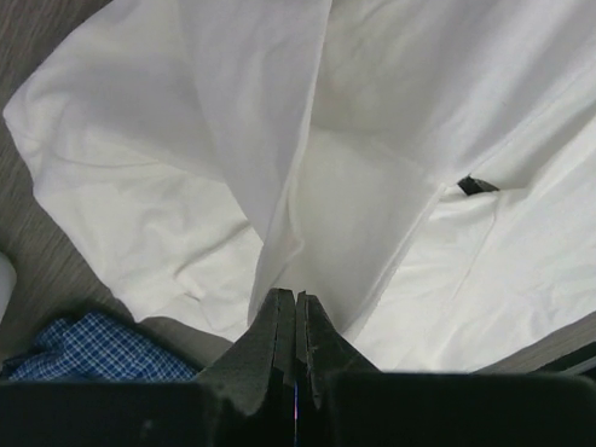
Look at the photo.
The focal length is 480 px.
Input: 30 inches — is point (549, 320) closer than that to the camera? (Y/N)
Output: Y
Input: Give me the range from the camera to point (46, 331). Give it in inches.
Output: roughly 13.7 inches
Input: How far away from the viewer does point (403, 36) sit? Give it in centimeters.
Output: roughly 19.9 centimeters
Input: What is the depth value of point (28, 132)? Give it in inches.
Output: roughly 10.3 inches
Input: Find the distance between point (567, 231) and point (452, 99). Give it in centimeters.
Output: roughly 12.2 centimeters
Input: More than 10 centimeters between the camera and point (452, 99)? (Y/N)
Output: Y
